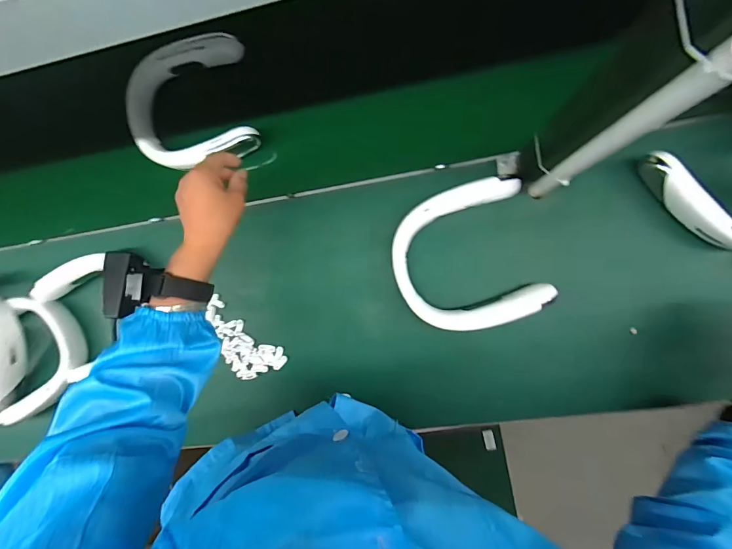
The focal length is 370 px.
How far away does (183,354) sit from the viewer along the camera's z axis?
0.384 m

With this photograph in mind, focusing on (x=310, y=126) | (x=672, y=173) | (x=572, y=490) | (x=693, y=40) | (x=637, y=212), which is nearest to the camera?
(x=693, y=40)

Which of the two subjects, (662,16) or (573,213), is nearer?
(662,16)

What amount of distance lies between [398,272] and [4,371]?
673 millimetres

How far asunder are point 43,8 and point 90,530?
74.6 centimetres

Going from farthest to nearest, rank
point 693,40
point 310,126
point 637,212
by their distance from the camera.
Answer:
point 310,126 → point 637,212 → point 693,40

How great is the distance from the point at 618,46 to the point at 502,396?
0.572m

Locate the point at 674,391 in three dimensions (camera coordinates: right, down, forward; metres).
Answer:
(0.484, 0.183, 0.577)

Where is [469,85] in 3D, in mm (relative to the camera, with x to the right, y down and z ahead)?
(178, -326, 632)

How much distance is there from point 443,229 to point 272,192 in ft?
1.034

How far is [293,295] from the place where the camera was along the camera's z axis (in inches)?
26.37

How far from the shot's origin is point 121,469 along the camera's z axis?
0.274 meters

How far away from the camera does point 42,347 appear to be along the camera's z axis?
0.687 metres

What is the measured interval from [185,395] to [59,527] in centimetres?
18.4

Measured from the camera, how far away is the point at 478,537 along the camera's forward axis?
270mm

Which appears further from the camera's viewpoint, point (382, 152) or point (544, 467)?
point (544, 467)

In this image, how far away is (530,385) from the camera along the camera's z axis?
67.1 centimetres

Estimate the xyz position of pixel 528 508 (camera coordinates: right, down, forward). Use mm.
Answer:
(352, 507, 797)

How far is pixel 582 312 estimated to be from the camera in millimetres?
633

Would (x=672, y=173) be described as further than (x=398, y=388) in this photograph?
No

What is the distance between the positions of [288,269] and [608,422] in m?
0.653

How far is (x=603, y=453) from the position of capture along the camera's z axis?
688mm

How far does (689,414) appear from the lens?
559 millimetres
